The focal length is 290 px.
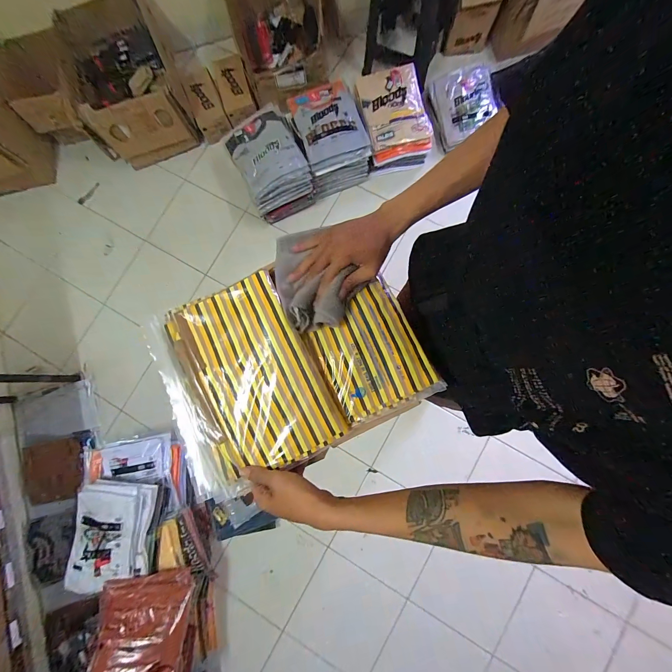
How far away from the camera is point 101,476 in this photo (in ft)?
4.015

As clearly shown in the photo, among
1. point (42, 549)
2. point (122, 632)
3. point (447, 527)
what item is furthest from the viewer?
point (42, 549)

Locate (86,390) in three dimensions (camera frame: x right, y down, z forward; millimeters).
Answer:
(-1276, 279, 1507)

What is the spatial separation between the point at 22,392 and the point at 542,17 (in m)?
2.992

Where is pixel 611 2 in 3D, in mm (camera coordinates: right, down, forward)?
(229, -277, 245)

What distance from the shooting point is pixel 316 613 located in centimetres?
134.3

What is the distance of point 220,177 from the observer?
5.063 ft

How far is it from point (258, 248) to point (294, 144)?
0.558m

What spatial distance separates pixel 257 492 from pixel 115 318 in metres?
1.549

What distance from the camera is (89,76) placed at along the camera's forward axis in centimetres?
155.2

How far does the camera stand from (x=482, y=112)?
142.7cm

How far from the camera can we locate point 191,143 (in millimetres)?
1585

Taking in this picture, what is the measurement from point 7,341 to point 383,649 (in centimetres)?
240.2

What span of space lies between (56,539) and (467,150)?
7.090 ft

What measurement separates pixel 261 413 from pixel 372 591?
141.1 centimetres

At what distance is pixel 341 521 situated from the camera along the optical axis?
1.158 feet

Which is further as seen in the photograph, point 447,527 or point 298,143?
point 298,143

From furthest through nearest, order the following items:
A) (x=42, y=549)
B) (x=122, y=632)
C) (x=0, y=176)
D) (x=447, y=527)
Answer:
(x=0, y=176), (x=42, y=549), (x=122, y=632), (x=447, y=527)

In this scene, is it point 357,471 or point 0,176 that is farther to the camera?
point 0,176

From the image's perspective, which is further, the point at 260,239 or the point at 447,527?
the point at 260,239

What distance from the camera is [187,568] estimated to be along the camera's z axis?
1161 millimetres

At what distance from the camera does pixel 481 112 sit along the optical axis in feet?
4.678

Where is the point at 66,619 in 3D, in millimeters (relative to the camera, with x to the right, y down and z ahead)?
(-1140, 1198, 1245)
